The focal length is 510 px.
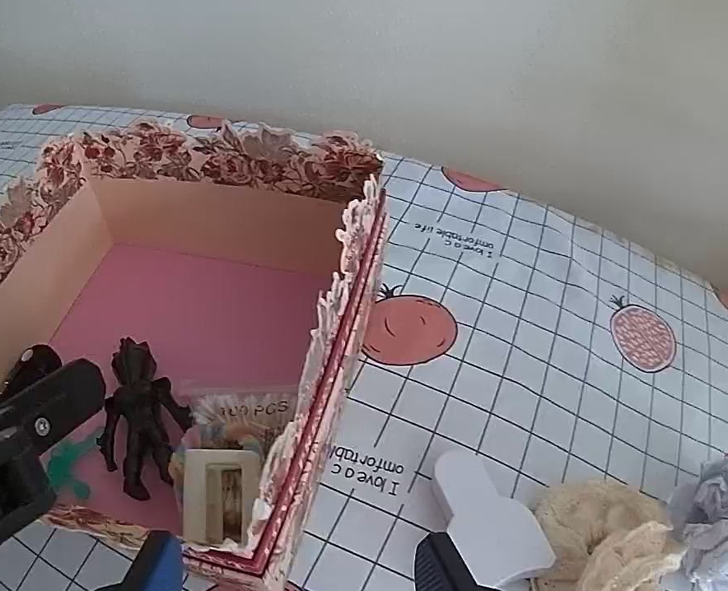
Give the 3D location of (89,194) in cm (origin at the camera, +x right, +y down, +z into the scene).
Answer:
(-20.6, -8.8, 34.7)

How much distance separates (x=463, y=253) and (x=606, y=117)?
217 millimetres

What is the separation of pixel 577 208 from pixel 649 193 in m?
0.084

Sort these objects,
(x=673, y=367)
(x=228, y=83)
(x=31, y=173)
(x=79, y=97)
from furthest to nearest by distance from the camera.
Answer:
(x=79, y=97) → (x=228, y=83) → (x=673, y=367) → (x=31, y=173)

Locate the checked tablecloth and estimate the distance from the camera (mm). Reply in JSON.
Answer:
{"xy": [574, 322], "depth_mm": 367}

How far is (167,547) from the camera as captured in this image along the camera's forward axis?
0.306ft

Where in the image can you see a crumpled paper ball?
(726,528)

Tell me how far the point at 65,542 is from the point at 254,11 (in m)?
0.538

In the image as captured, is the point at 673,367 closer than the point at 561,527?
No

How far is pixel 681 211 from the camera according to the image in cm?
45.4

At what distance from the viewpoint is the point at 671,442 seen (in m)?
0.304

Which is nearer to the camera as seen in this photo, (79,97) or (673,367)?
(673,367)

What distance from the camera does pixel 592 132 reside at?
451 mm

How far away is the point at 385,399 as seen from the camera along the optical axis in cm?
31.1

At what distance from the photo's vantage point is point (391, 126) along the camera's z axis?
21.38 inches

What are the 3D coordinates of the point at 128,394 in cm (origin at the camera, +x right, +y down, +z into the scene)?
(-13.8, 5.5, 27.0)

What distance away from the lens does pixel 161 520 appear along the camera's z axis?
0.243 m

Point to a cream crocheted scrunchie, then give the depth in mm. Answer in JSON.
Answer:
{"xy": [611, 573], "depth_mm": 193}

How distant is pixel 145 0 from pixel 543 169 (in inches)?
19.86

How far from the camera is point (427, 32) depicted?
453mm
